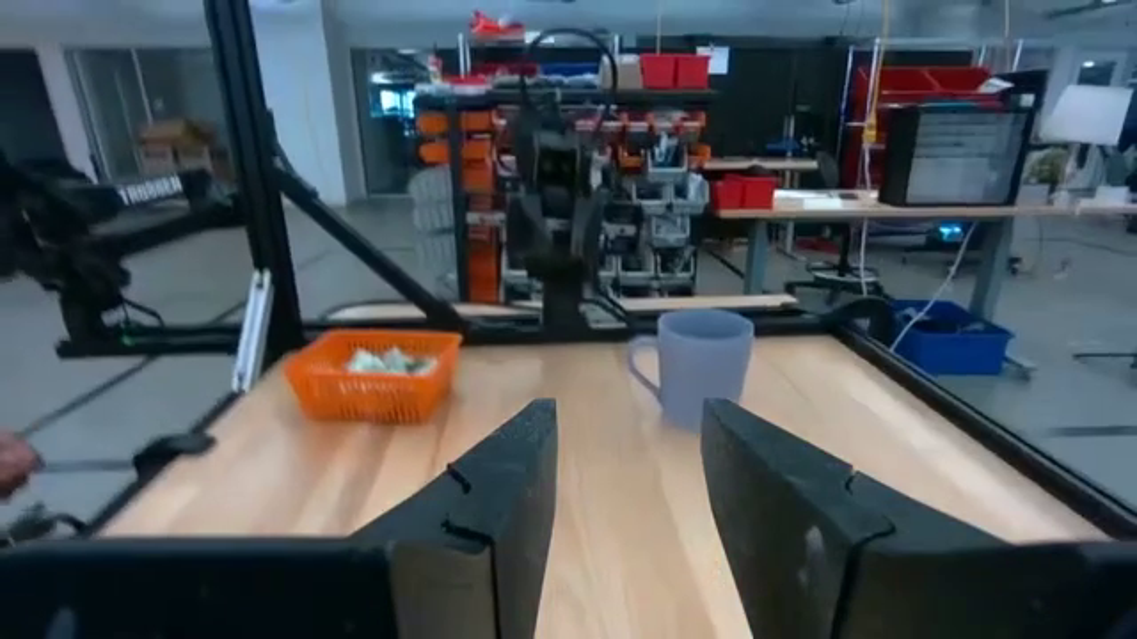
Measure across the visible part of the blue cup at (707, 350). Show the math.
Real size ≈ 11.1 cm
Opposite edges: (654, 392), (747, 320)
Apparent size = sqrt((747 - 654)^2 + (392 - 320)^2) = 118 px
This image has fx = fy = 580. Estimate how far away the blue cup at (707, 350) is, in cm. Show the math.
Depth = focal length * real size / apparent size = 580 * 11.1 / 118 = 54.6 cm
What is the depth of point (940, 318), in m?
2.703
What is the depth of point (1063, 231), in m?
5.066
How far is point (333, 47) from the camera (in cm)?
498.5
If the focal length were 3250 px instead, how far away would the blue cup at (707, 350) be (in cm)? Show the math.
Depth = focal length * real size / apparent size = 3250 * 11.1 / 118 = 305.7 cm
